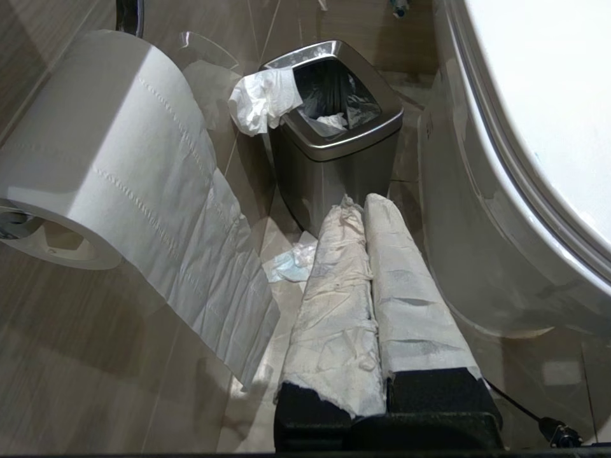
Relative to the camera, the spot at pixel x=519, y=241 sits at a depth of 39.6 centimeters.
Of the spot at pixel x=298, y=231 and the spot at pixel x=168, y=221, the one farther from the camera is the spot at pixel x=298, y=231.
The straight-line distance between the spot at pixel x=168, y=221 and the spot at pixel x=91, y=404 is 21.5 centimeters.
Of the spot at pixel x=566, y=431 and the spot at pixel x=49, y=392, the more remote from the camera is the spot at pixel x=566, y=431.
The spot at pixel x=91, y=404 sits 34.8 centimeters from the camera.
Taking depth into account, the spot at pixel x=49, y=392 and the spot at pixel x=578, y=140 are 47.5 centimeters apart.
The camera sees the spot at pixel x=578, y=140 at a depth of 36.0 centimeters.
